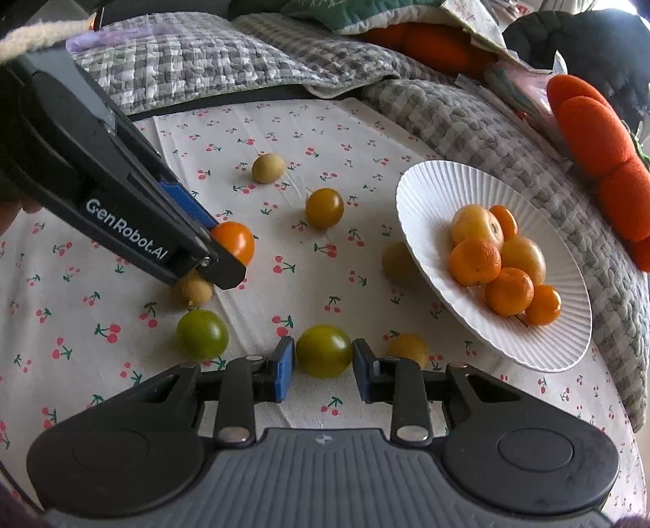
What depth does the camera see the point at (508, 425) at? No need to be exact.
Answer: It's roughly 2 in from the lens.
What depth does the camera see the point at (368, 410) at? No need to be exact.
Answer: It's roughly 6 in from the lens.
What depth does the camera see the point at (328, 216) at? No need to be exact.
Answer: It's roughly 8 in from the lens.
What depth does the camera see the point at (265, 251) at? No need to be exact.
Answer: It's roughly 8 in from the lens.
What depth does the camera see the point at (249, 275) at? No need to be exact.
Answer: It's roughly 7 in from the lens.
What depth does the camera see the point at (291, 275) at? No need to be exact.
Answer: It's roughly 8 in from the lens.
